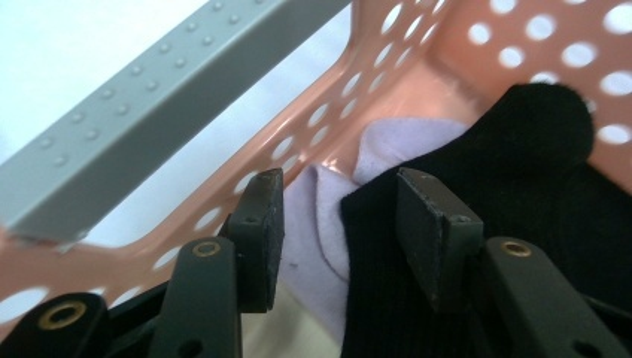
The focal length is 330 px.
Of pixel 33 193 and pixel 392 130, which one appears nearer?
pixel 33 193

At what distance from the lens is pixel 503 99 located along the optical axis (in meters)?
0.122

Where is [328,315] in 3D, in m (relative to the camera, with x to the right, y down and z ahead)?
(0.004, 0.042, 0.099)

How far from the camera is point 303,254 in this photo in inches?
3.95

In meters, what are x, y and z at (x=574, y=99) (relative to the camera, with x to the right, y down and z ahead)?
(0.089, -0.027, 0.110)

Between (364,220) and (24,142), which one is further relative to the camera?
(24,142)

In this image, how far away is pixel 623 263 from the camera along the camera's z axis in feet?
0.331

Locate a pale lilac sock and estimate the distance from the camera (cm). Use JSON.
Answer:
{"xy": [321, 217], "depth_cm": 9.9}

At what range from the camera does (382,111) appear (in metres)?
0.136

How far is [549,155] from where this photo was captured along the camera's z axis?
110 mm

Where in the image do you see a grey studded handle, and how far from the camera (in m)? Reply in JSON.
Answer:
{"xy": [149, 105], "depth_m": 0.053}

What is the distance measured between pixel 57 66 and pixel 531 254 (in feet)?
0.645

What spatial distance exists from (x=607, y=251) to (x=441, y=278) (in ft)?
0.230

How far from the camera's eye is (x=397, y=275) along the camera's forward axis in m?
0.093

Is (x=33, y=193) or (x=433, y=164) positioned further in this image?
(x=433, y=164)

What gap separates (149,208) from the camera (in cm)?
13.2

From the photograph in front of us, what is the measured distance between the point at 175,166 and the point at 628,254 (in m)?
0.167

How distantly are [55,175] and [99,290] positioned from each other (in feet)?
0.123

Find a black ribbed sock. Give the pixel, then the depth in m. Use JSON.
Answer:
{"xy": [522, 179], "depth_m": 0.099}

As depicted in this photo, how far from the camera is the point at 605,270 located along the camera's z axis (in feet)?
0.325
